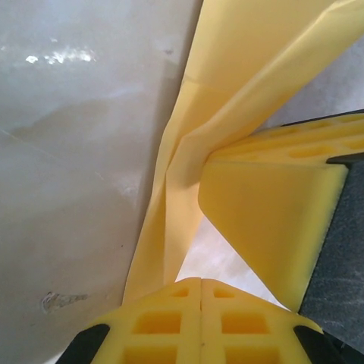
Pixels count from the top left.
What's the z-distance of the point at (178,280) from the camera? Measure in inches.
The depth is 4.3 in.
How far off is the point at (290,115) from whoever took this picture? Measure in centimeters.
Looks like 12.1 cm.
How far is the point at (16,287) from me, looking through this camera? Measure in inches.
The point at (16,287) sits about 2.7 in away.
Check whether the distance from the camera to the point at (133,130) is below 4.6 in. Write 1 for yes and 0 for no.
1
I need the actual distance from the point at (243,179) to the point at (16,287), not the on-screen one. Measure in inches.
It comes to 2.3 in.
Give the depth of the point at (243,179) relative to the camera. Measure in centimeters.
Maybe 7.3 cm.
